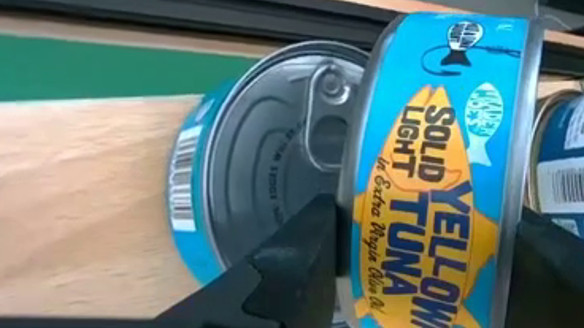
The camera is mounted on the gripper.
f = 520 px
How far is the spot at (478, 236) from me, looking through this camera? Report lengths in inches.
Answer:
3.4 inches, roughly.
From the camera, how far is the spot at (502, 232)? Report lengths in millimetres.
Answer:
The depth is 83 millimetres.
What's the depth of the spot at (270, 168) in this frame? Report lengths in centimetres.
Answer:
13.6 centimetres from the camera.
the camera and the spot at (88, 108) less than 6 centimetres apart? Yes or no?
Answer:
no
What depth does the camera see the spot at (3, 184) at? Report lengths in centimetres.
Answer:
Estimated at 12.9 centimetres.
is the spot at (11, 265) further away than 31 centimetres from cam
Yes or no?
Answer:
no
